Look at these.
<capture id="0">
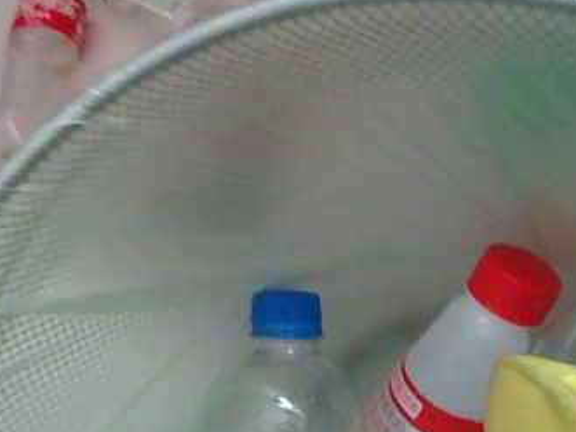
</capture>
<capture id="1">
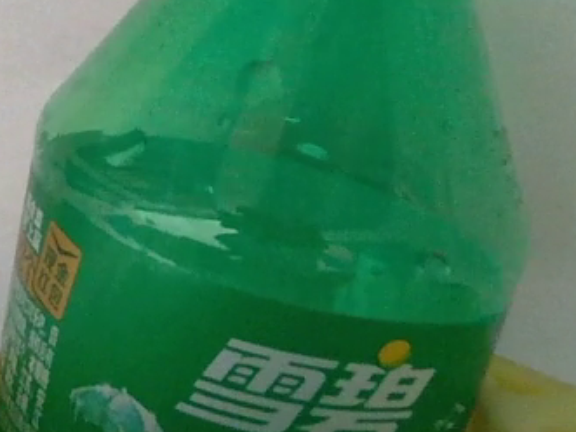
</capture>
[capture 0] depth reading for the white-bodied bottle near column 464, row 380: 11.0 in
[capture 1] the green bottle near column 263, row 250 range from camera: 2.4 in
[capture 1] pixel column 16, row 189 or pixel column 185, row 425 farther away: Pixel column 16, row 189
